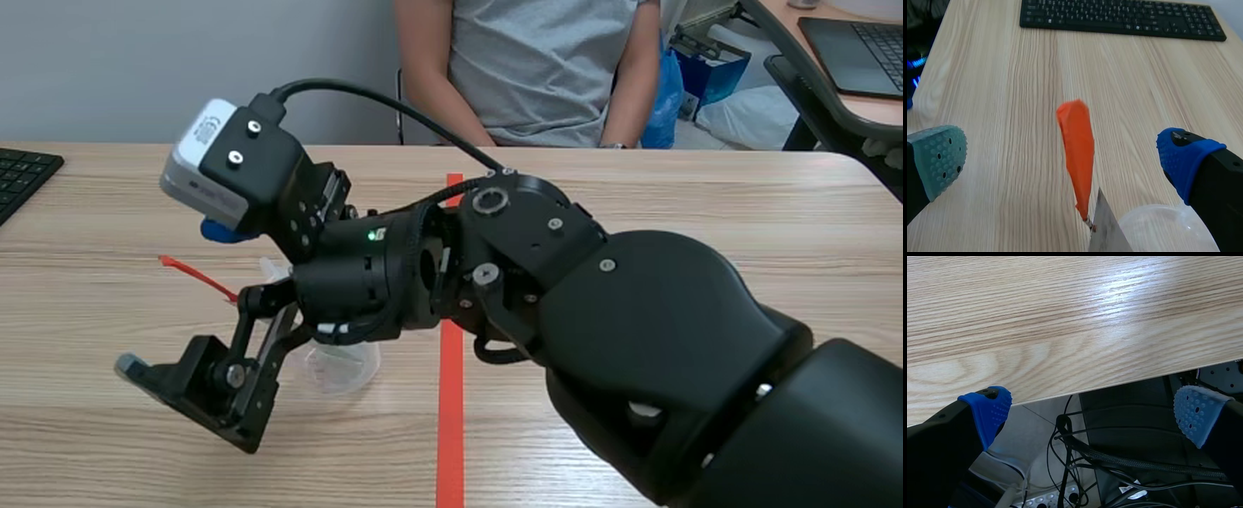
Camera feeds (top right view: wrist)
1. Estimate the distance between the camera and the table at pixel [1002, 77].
36.6 cm
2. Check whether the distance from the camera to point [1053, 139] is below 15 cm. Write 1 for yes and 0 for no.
0
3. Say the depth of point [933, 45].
39.6 cm
